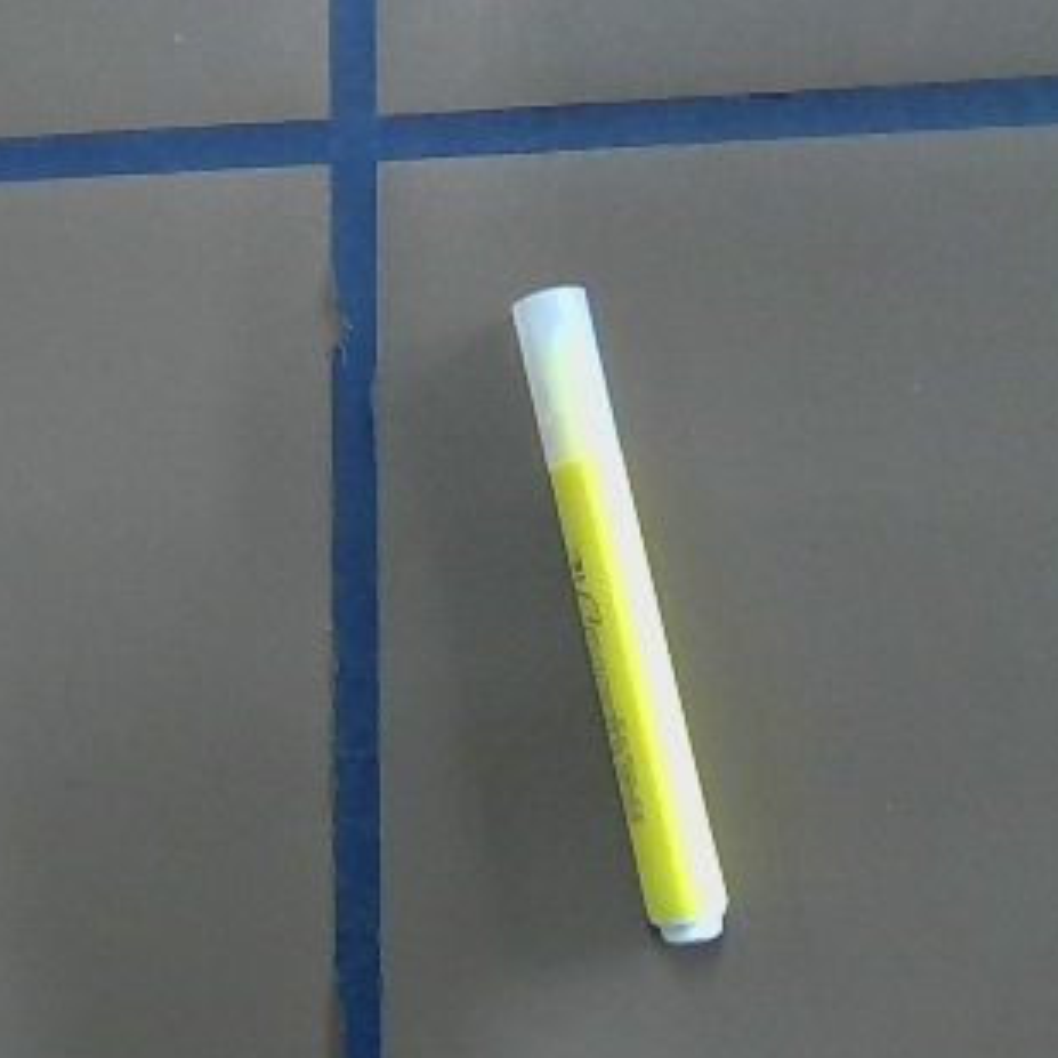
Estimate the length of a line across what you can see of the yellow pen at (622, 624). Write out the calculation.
Real size ≈ 13.2 cm
Edges: (546, 293), (696, 940)
Size in pixels = sqrt((696 - 546)^2 + (940 - 293)^2) = 664 px
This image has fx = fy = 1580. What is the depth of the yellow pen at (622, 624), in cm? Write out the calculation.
Distance = focal length * real size / size in pixels = 1580 * 13.2 / 664 = 31.4 cm
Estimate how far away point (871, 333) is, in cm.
32.6
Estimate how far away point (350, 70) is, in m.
0.347
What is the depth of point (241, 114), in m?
0.350
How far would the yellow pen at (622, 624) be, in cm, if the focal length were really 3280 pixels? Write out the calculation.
Distance = focal length * real size / size in pixels = 3280 * 13.2 / 664 = 65.2 cm
